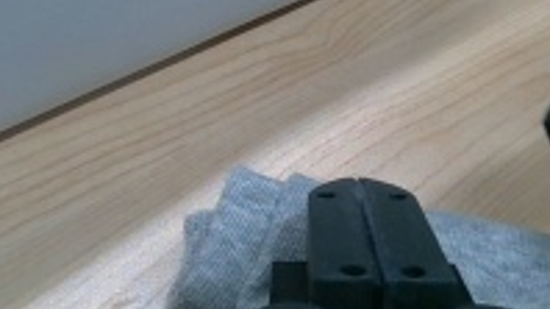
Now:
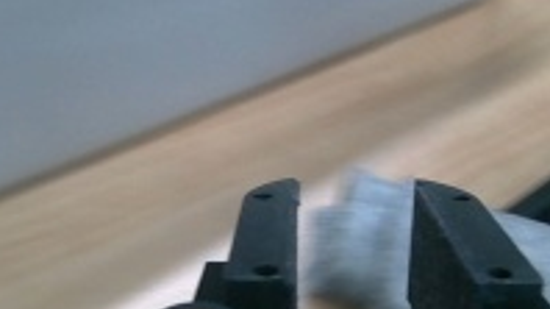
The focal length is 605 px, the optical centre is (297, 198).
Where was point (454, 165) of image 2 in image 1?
[380, 142]
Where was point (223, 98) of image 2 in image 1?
[89, 84]
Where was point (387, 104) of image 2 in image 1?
[299, 76]
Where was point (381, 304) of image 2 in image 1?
out of view
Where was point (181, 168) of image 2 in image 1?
[34, 173]
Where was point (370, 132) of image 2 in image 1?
[276, 111]
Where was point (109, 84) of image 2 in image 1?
out of view
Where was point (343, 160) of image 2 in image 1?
[240, 147]
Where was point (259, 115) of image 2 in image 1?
[139, 101]
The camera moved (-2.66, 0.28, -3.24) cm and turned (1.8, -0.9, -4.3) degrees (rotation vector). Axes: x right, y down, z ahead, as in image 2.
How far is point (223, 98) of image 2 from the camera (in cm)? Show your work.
In image 1: (89, 84)
Lens distortion: small
With the camera's turn undone = (89, 84) rotated by (-1.8, 0.9, 4.3) degrees = (109, 89)
Disparity in x = 109 - 223 = -114 px
Pixels from centre = 109 - 297 = -188 px
Depth = (focal length * move right - pixels from centre * move ahead) / disparity = (605 * (-2.66) - (-188) * (-3.24)) / (-114) = (-1609.3 - 609.12) / (-114) = -2218.42 / (-114) = 19.5 cm
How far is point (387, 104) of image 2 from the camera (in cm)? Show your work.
In image 1: (299, 76)
Lens distortion: small
With the camera's turn undone = (299, 76) rotated by (-1.8, 0.9, 4.3) degrees = (317, 96)
Disparity in x = 317 - 387 = -70 px
Pixels from centre = 317 - 297 = 20 px
Depth = (focal length * move right - pixels from centre * move ahead) / disparity = (605 * (-2.66) - 20 * (-3.24)) / (-70) = (-1609.3 - (-64.8)) / (-70) = -1544.5 / (-70) = 22.1 cm
